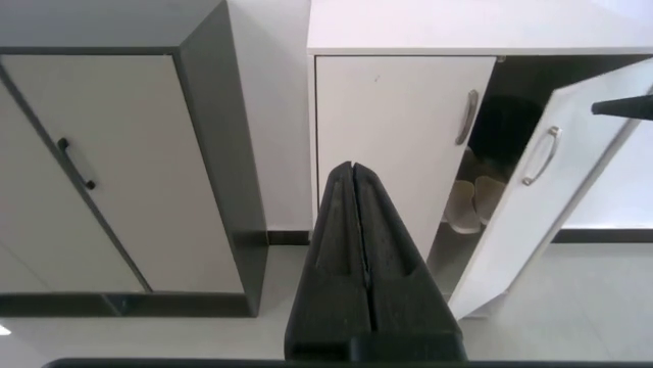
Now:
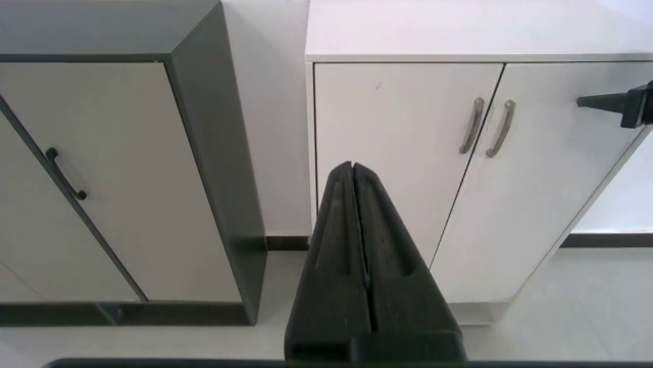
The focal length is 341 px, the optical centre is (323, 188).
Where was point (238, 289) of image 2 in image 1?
[240, 281]
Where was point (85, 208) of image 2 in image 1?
[93, 197]
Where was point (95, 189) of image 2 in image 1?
[103, 180]
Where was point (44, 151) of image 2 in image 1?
[55, 141]
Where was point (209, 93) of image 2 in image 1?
[214, 87]
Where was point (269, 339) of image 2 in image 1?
[271, 331]
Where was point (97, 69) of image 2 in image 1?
[109, 61]
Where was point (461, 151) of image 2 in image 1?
[457, 143]
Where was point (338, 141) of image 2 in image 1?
[338, 132]
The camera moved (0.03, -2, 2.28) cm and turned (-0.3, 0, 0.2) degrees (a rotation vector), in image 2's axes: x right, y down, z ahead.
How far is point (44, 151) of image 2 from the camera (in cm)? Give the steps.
Same point in image 1: (55, 141)
Lens distortion: small
With the camera's turn undone = (55, 141) rotated by (0.3, 0, -0.2) degrees = (55, 140)
Disparity in x = 55 - 44 = 11 px
Pixels from centre = 55 - 323 = -268 px
Depth = (focal length * move right - pixels from centre * move ahead) / disparity = (341 * 0.03 - (-268) * 2.28) / 11 = (10.23 - (-611.04)) / 11 = 621.27 / 11 = 56.5 cm
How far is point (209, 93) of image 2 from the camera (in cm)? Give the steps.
Same point in image 1: (214, 87)
Lens distortion: small
With the camera's turn undone = (214, 87) rotated by (0.3, 0, -0.2) degrees = (213, 85)
Disparity in y = 85 - 93 = -8 px, too small to triangulate
Depth by eye ~ 60.3 cm
